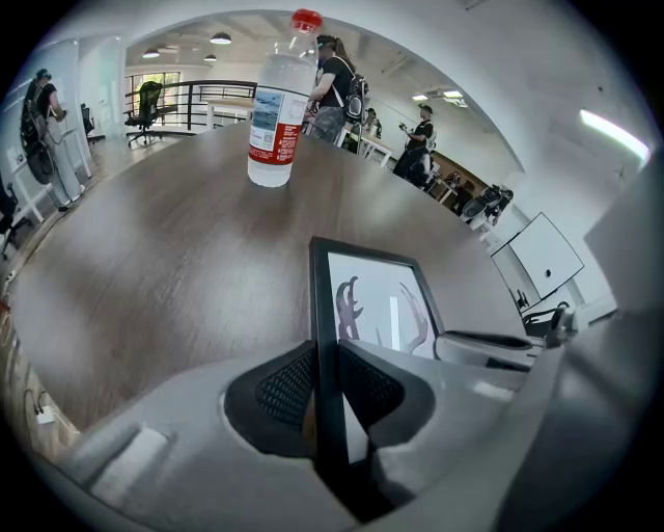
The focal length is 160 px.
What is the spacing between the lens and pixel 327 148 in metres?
0.441

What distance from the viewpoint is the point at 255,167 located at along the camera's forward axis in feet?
0.580

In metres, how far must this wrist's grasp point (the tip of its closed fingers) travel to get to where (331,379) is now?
0.034

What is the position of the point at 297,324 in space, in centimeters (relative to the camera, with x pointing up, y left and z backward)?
(-4.7, 2.4, -11.5)

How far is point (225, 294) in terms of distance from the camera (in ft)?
0.349

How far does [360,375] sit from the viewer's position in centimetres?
8.0

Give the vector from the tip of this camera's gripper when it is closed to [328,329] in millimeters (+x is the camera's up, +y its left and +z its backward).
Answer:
(1, 8, -9)

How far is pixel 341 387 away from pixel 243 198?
0.716ft

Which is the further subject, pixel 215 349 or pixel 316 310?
pixel 316 310

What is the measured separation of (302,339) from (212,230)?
13.2cm

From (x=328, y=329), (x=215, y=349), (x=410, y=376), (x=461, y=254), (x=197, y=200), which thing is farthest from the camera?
(x=461, y=254)

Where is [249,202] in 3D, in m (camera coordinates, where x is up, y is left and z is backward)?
(0.075, 0.096, -0.172)

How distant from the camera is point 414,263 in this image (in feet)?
0.666

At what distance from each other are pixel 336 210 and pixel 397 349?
0.194m

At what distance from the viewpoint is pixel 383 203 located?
12.31 inches

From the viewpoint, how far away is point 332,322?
0.122 metres

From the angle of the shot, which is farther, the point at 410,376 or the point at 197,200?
the point at 197,200

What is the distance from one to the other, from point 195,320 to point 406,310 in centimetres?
18.3

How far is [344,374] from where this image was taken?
96 mm

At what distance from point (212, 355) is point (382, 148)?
100.88 inches

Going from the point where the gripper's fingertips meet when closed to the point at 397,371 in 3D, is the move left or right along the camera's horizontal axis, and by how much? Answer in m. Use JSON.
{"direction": "right", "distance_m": 0.025}

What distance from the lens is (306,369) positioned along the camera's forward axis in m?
0.091

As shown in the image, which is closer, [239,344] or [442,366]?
[442,366]

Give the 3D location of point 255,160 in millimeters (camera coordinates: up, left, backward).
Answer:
(132, 92, -169)

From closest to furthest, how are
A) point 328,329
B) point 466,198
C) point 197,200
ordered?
point 328,329 → point 197,200 → point 466,198

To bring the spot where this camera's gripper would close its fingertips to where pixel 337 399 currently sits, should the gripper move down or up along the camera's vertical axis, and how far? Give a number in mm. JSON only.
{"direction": "down", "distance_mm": 48}

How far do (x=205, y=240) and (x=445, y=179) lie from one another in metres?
4.917
